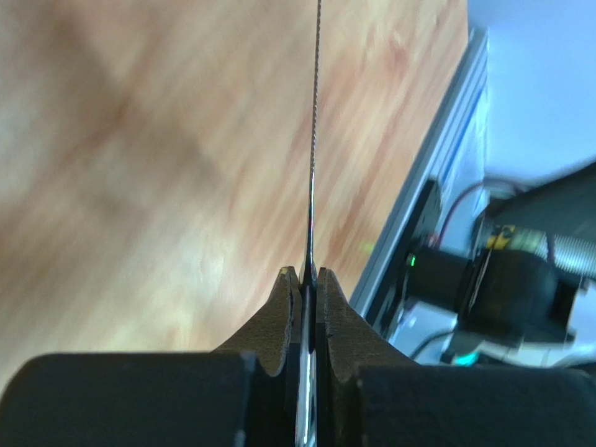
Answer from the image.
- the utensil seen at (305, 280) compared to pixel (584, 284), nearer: utensil seen at (305, 280)
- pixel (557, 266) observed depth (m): 0.335
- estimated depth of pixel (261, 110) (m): 0.191
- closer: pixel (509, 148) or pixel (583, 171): pixel (583, 171)
